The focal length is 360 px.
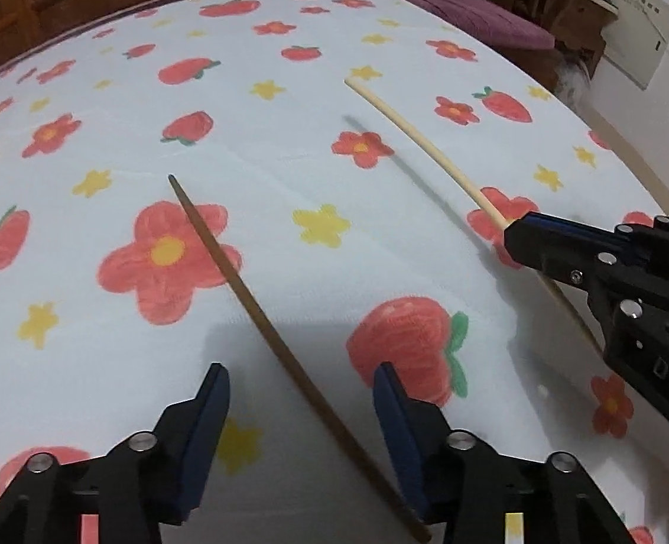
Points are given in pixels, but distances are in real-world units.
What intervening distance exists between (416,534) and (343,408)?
5.7 centimetres

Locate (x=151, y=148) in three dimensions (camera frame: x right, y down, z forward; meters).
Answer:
(-0.112, -0.078, 0.197)

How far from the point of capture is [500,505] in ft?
0.18

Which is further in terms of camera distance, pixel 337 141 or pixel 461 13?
pixel 461 13

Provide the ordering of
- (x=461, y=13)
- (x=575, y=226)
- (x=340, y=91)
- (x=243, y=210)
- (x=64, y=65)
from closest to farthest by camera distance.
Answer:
(x=575, y=226)
(x=243, y=210)
(x=340, y=91)
(x=64, y=65)
(x=461, y=13)

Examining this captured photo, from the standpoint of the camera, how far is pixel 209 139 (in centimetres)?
20.3

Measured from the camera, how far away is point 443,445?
7.6 cm

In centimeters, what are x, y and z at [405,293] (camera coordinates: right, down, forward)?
(3.1, 0.9, 15.6)

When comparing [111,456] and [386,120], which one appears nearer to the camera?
[111,456]

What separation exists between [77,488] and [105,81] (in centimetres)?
33.2

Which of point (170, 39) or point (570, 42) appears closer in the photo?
point (170, 39)

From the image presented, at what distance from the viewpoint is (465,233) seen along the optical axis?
0.18 meters

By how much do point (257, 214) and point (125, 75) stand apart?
0.23 meters

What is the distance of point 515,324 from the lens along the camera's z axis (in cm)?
15.2

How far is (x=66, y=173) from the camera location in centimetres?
18.4

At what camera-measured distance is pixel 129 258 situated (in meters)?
0.15

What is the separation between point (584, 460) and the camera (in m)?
0.12

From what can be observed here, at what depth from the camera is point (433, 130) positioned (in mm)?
223

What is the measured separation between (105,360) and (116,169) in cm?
12.3

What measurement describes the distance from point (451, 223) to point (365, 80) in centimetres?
14.8

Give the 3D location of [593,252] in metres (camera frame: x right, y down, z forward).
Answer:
(0.091, -0.007, 0.103)

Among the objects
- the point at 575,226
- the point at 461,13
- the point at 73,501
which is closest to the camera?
the point at 73,501
